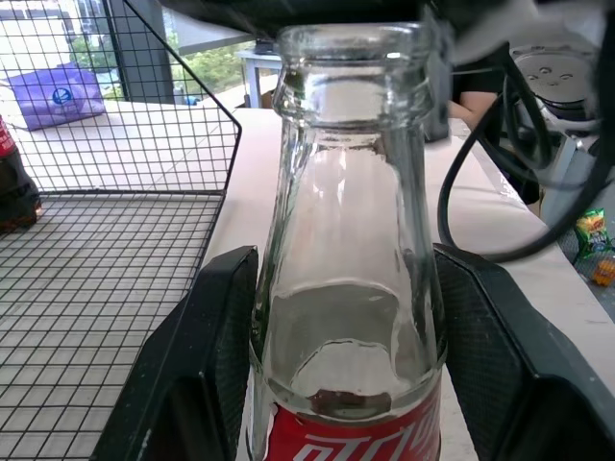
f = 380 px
> Give me the difference in range between the point at (12, 287) and the point at (87, 371), the first being farther. (in centimeters) Use a full sentence.
The distance from the camera to the point at (12, 287) minus the distance to the point at (87, 371) comes out to 6.1 centimetres.
> Give me the difference in range between the point at (67, 225) and the point at (12, 377), the first being farther. (in centimeters) Use a full sentence.
The distance from the camera to the point at (67, 225) minus the distance to the point at (12, 377) comes out to 13.6 centimetres.
